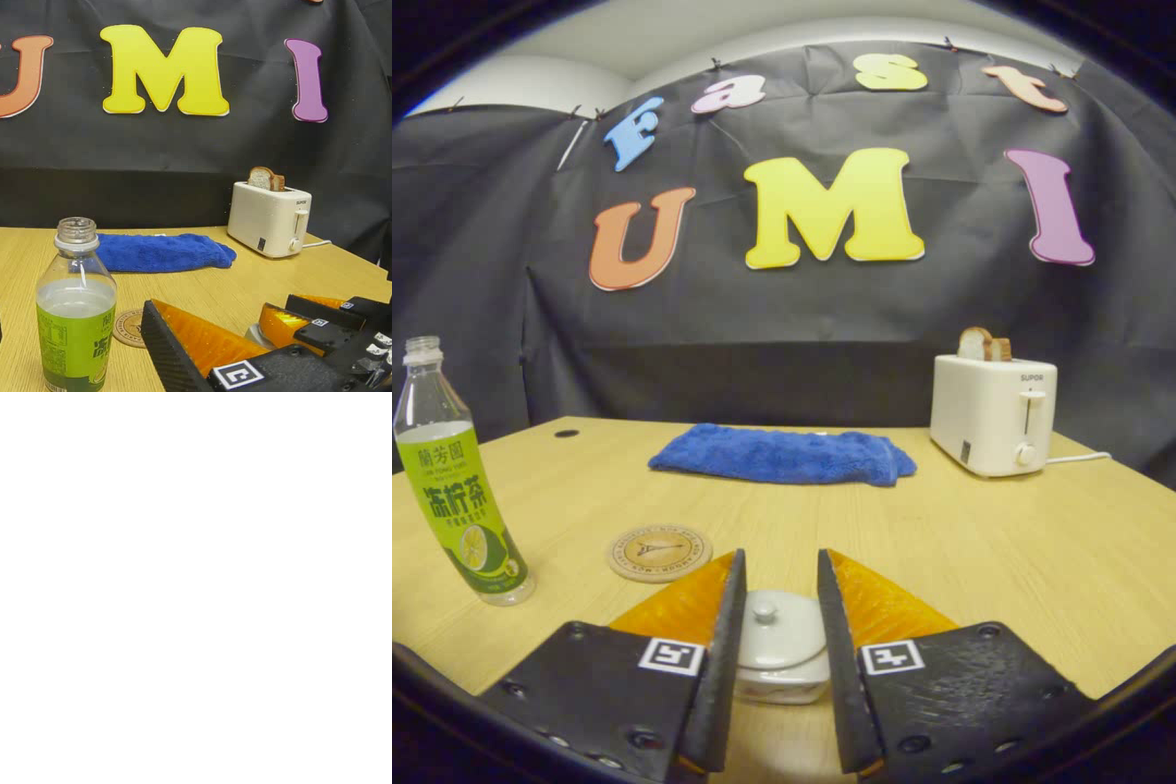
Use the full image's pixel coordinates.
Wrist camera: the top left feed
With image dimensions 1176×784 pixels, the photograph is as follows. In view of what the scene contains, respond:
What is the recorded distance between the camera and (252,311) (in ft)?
1.279

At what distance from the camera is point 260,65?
28.47 inches

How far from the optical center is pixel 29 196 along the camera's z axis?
0.596m

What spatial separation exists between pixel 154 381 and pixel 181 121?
0.614 metres

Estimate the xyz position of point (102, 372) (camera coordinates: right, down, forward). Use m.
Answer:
(-0.055, 0.160, 0.175)

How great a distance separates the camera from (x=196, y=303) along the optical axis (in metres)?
0.399

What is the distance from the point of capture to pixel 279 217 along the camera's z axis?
587 mm

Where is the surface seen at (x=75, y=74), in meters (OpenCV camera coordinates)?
(-0.262, -0.340, 0.574)

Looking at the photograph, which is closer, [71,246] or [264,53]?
[71,246]

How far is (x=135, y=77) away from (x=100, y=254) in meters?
0.471

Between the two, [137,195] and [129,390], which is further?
[137,195]

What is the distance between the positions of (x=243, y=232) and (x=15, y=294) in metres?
0.519

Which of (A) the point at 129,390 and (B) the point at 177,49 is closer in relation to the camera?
(A) the point at 129,390

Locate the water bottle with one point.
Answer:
(76,311)

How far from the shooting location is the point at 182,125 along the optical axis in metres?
0.680

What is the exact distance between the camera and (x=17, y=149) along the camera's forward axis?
55.5 centimetres

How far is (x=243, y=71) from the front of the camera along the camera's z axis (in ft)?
2.319

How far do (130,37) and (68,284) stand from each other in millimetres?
680
